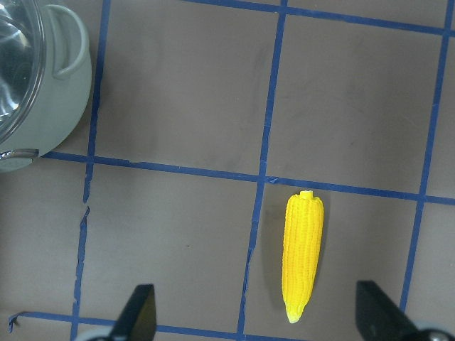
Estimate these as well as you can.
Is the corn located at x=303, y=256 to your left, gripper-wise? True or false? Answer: False.
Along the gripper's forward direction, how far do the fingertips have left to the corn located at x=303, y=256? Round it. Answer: The remaining forward travel before the fingers are even with the corn located at x=303, y=256 is 11 inches.
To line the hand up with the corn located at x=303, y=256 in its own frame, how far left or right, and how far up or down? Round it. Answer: Aligning the claw with the corn located at x=303, y=256 in the gripper frame takes 3 inches to the right and 3 inches down.
